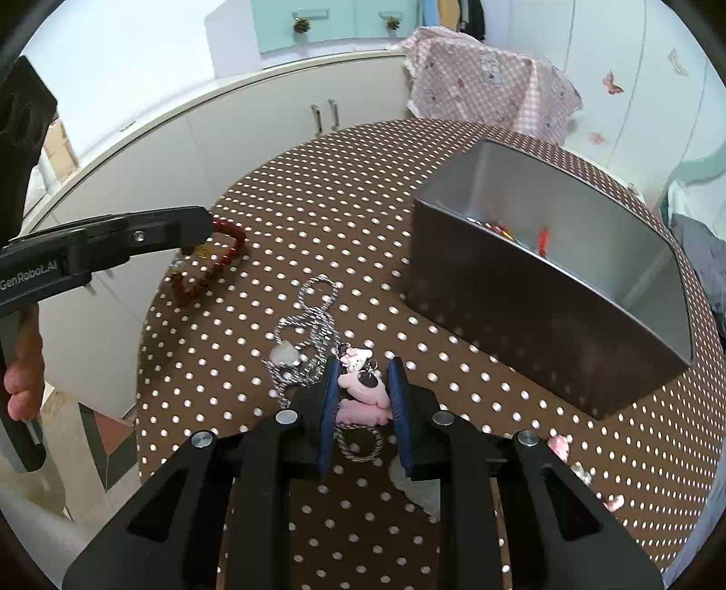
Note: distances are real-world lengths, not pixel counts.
The spot at pixel column 200, row 383 from the spot at pixel column 473, row 271, distance? Answer: about 14.4 cm
What is the distance between the spot at pixel column 408, row 320 and the spot at pixel column 193, row 438, measured point to point? Answer: about 11.5 cm
What's the range from the camera to the spot at pixel column 408, row 320? Answer: about 14.6 cm
Straight-line distance, the spot at pixel column 244, row 426 to the spot at pixel column 218, row 384? Answer: about 2.8 cm
